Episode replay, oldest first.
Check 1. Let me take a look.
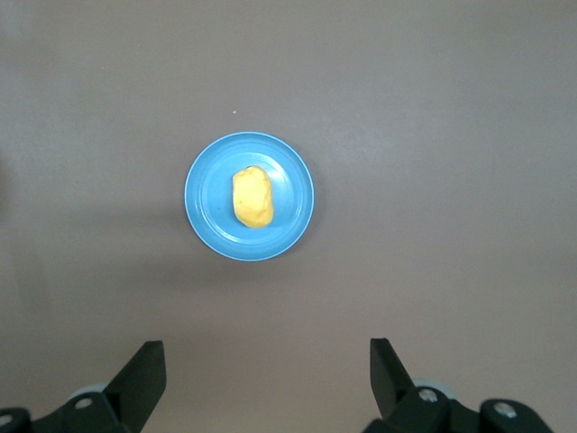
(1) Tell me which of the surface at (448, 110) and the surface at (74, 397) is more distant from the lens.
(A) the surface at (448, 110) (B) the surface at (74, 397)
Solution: A
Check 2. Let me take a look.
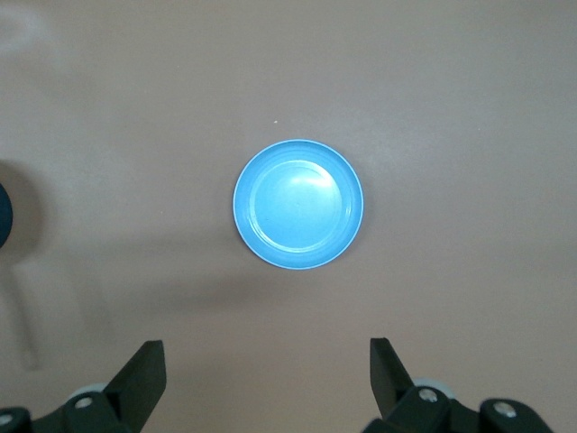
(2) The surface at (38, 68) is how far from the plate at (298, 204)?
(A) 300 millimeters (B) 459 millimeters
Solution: B
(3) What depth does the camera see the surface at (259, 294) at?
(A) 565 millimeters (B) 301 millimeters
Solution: A
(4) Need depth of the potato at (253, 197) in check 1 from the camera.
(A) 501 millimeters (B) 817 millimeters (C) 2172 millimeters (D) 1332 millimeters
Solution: A
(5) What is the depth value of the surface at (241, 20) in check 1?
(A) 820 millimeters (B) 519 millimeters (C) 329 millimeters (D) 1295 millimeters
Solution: B
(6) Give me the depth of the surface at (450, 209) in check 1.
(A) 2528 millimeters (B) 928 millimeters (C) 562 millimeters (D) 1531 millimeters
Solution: C
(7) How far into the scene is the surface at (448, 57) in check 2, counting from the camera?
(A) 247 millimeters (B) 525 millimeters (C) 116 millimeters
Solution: B
